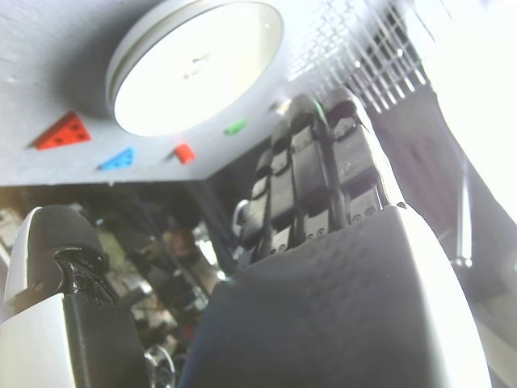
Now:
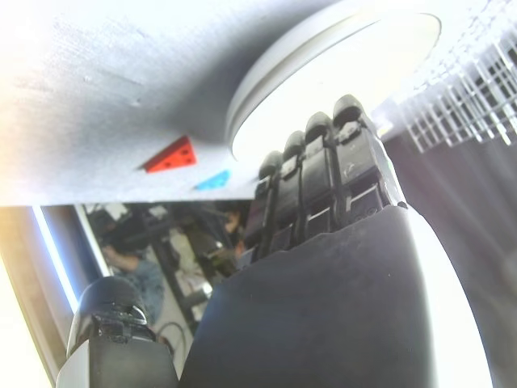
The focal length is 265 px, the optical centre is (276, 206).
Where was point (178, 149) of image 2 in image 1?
[67, 124]
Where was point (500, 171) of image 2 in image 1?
[390, 138]
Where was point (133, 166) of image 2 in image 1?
[22, 143]
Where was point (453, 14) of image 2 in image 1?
[306, 0]
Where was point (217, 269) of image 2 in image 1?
[153, 264]
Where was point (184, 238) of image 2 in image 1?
[110, 237]
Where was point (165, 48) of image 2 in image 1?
[30, 30]
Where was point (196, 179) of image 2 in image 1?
[98, 158]
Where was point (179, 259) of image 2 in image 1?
[108, 260]
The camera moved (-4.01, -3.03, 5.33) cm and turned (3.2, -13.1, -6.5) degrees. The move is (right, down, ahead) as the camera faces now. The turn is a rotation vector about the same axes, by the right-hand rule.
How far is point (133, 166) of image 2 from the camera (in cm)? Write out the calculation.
Match in image 1: (22, 143)
Lens distortion: too large to triangulate
Estimated depth: about 24.1 cm
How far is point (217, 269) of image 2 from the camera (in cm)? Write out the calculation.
Match in image 1: (153, 264)
Lens distortion: small
With the camera's turn undone = (153, 264) rotated by (-3.2, 13.1, 6.5) degrees = (214, 265)
Disparity in y = 265 - 269 = -4 px, too small to triangulate
Estimated depth: about 221.7 cm
